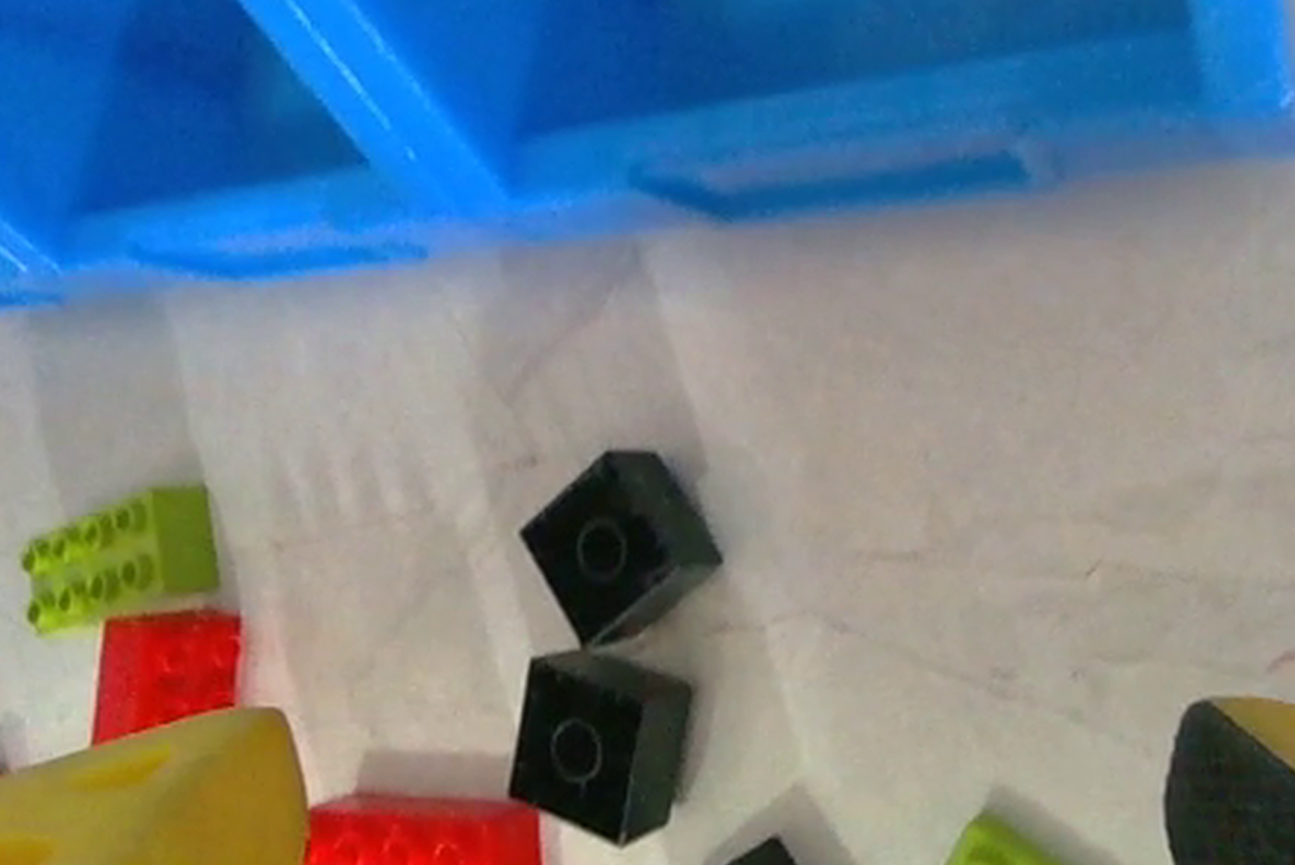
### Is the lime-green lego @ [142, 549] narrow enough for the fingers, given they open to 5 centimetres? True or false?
True.

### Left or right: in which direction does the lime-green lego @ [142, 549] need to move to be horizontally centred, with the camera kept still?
right

